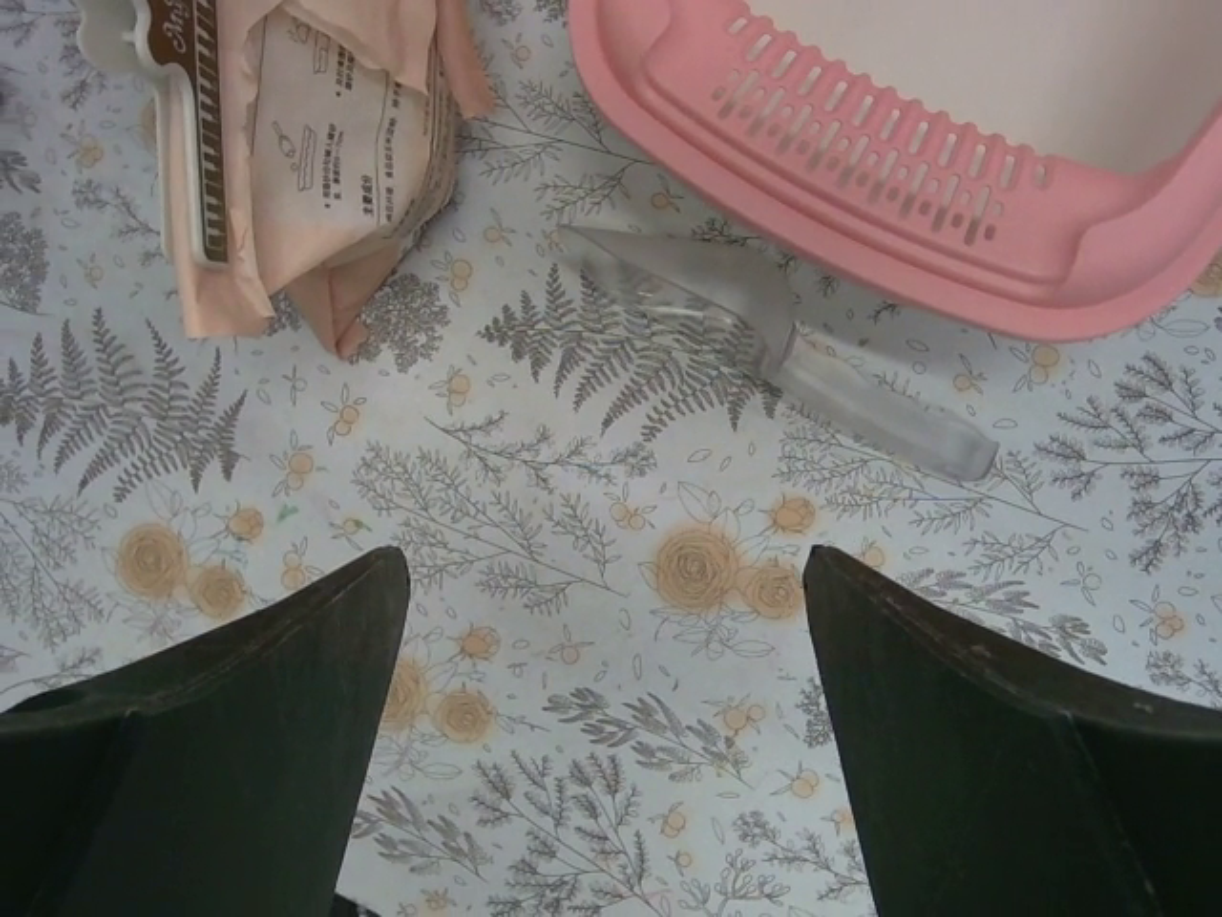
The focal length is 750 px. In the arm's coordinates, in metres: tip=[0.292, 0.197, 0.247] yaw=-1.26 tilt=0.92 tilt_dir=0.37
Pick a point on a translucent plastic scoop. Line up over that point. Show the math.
Translucent plastic scoop: at (676, 277)
Going straight down, the gripper lands at: (646, 526)
Offset right in the picture: about 0.015 m
Offset up in the picture: about 0.125 m
Picture right, in the arm's axes = (cos(yaw), sin(yaw)) = (cos(-1.26), sin(-1.26)) = (0.306, -0.952)
Picture up, in the arm's axes = (-sin(yaw), cos(yaw)) = (0.952, 0.306)
Move = offset right * picture right + offset up * picture up = 0.015 * (0.306, -0.952) + 0.125 * (0.952, 0.306) = (0.124, 0.024) m
Target = tip + move = (0.292, 0.197) + (0.124, 0.024) = (0.416, 0.221) m
Length of the move = sqrt(0.124^2 + 0.024^2) = 0.126 m
Already lined up (within 0.02 m)? 0.126 >= 0.02, so no
